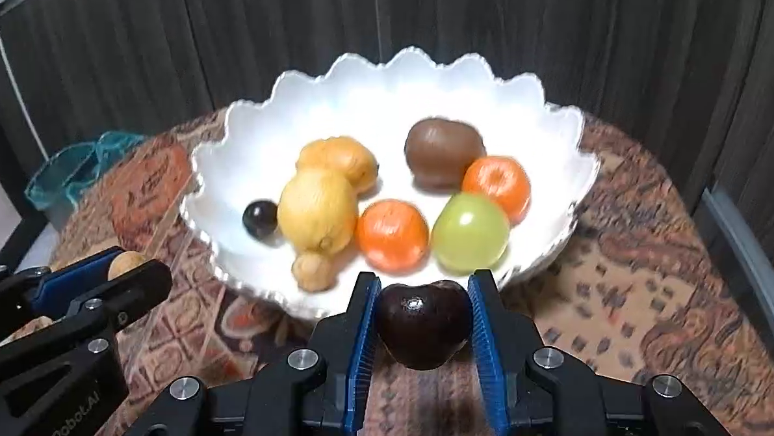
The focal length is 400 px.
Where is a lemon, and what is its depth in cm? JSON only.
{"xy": [318, 209], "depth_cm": 23.4}
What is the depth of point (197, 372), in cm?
19.7
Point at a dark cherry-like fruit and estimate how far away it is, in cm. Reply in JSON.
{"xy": [422, 324], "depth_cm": 10.2}
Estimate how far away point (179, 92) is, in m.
0.791
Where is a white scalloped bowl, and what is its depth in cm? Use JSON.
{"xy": [364, 101], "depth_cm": 37.9}
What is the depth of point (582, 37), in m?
0.691
